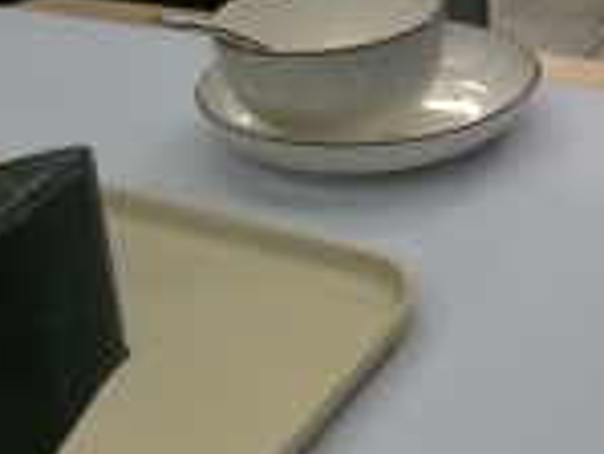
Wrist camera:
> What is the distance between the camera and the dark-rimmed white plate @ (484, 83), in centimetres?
Its depth is about 46.9 cm.
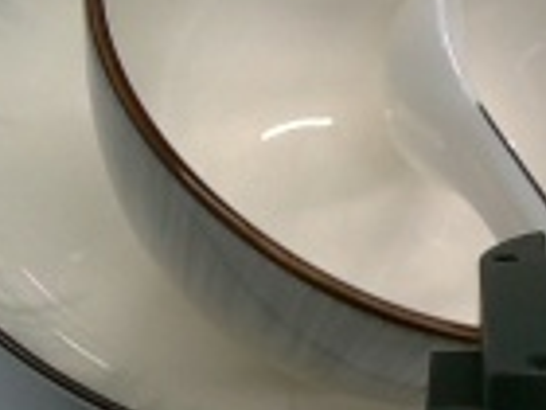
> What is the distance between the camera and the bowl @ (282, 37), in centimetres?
Its depth is about 18.0 cm.
